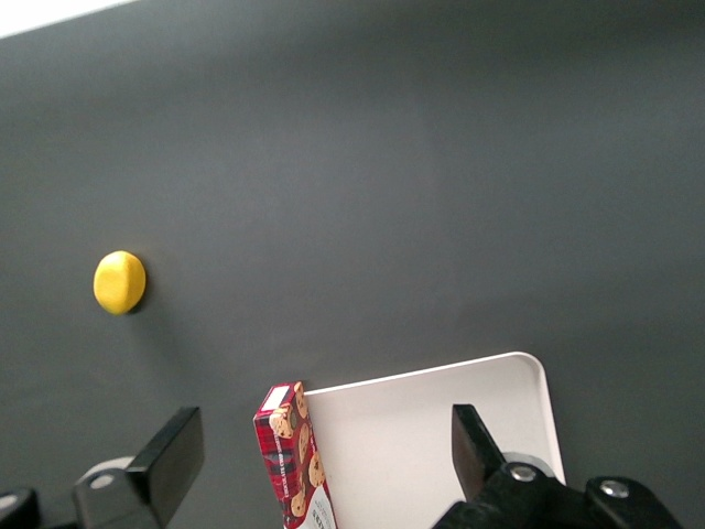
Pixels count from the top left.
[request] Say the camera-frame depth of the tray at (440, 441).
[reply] roughly 0.575 meters
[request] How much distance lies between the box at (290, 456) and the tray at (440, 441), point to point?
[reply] roughly 0.206 meters
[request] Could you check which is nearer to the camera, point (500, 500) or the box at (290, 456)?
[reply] point (500, 500)
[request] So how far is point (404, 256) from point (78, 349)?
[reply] roughly 0.477 meters
